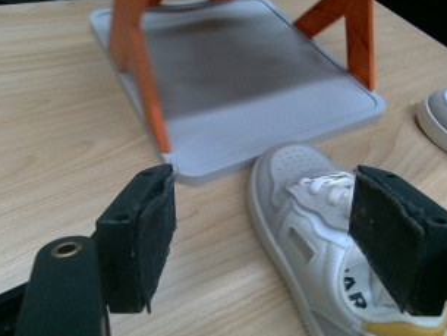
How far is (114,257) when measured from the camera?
0.068m

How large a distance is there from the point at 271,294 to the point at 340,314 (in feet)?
0.197

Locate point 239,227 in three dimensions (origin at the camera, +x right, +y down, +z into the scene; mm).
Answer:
(12, 44, 230)

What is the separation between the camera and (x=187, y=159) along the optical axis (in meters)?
0.252

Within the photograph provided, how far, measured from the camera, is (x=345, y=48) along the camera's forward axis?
0.413m

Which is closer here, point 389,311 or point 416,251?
point 416,251

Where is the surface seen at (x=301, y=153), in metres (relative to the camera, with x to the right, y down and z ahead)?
(0.057, -0.011, 0.231)

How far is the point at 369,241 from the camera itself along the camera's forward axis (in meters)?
0.084

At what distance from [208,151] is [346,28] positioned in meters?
0.217

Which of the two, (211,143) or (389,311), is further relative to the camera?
(211,143)

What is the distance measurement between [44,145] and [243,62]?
21.2cm

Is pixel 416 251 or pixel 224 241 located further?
pixel 224 241

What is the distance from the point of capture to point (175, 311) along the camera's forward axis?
0.190m

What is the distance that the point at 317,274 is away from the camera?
0.165m

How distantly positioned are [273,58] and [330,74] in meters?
0.067

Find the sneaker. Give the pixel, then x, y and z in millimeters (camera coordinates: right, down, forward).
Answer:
(319, 244), at (51, 41, 169)

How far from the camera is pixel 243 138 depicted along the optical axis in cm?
27.5

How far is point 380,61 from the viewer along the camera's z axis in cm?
40.6
